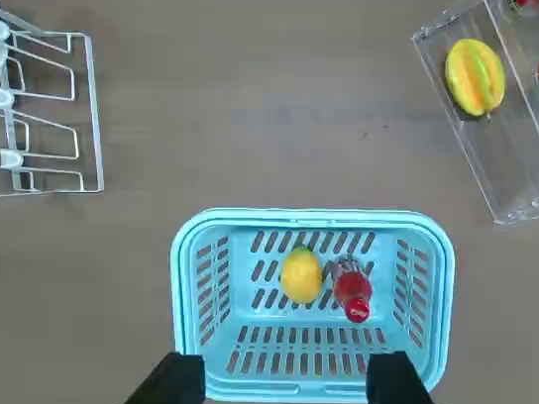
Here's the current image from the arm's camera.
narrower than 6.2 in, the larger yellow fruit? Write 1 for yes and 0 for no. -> 1
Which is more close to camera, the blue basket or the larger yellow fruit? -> blue basket
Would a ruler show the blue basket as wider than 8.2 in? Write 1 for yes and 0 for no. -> 1
